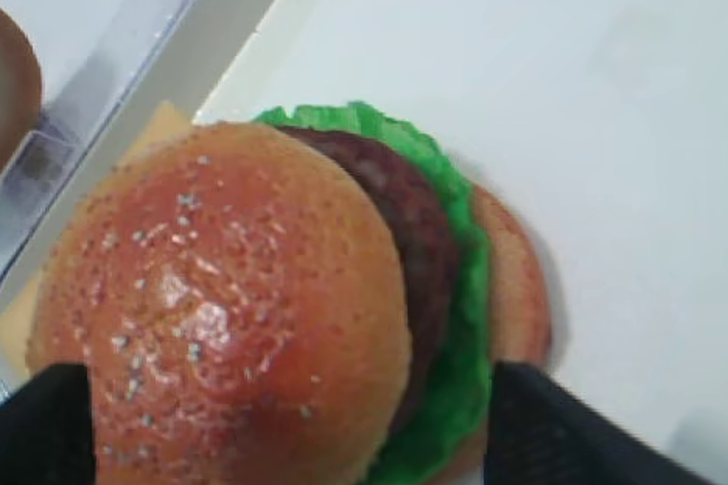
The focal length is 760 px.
Question: what's the forward distance to the smaller speckled bun at column 221, row 283 from the fingertips along the gripper's pointing direction
A rough figure will do.
Answer: approx. 2 cm

Question: Determine, in the wrist camera frame, whether the TCP must shift up or down to point straight at the smaller speckled bun at column 221, row 283.
Answer: up

Question: Tell me whether the smaller speckled bun at column 221, row 283 sits left of the fingers.
Answer: yes

